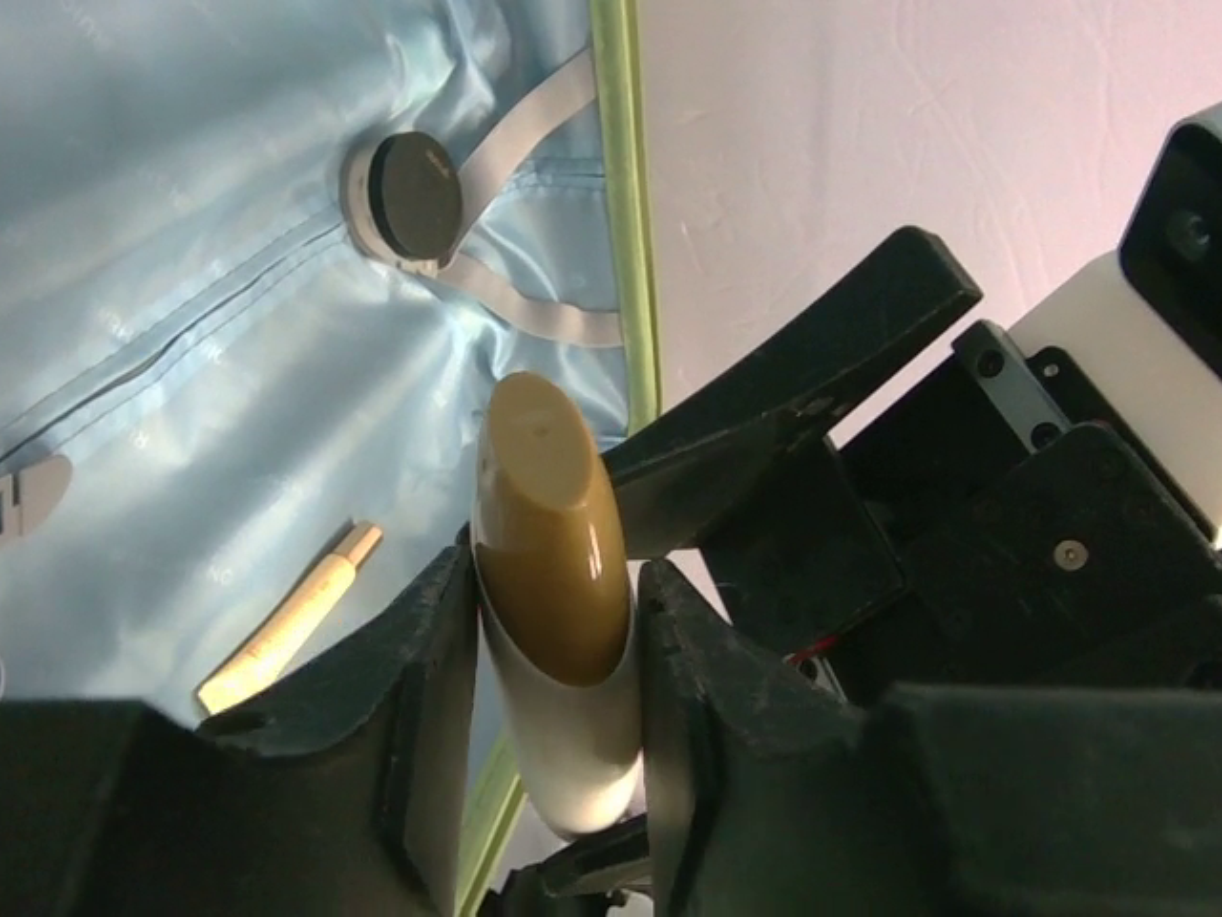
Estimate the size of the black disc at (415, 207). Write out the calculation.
True size ≈ 6.0 cm
Edge pixels: (415, 132), (415, 258)
Size in the image = 258 - 132 = 126 px
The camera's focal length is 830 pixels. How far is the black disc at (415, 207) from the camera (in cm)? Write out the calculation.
Distance from the camera = focal length · true size / size in the image = 830 · 6.0 / 126 = 39.5 cm
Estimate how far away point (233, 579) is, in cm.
34.0
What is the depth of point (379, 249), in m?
0.41
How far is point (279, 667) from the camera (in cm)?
37.3
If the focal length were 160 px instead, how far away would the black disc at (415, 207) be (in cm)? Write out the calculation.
Distance from the camera = focal length · true size / size in the image = 160 · 6.0 / 126 = 7.6 cm
